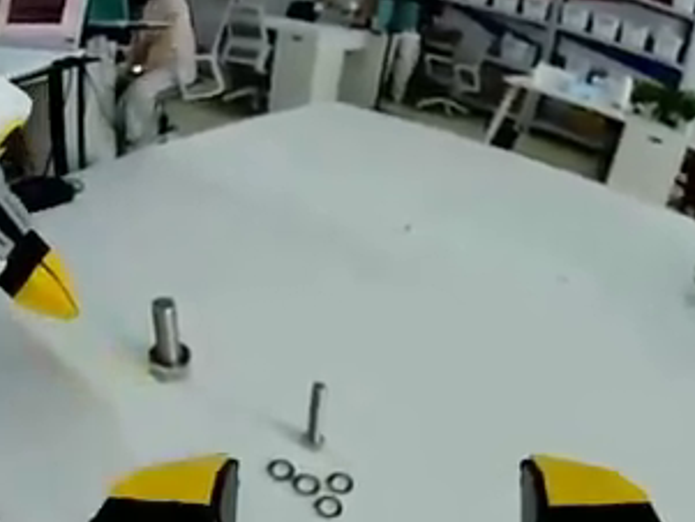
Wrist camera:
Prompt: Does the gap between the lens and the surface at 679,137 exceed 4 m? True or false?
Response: False

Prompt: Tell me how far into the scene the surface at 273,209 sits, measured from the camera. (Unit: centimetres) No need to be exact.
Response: 67 cm

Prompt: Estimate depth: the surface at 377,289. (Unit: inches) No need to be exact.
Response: 21 in

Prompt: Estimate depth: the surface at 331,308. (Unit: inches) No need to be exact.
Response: 19 in

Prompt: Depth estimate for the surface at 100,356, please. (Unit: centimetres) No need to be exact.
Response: 38 cm

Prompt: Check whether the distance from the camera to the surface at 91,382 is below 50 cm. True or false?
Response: True

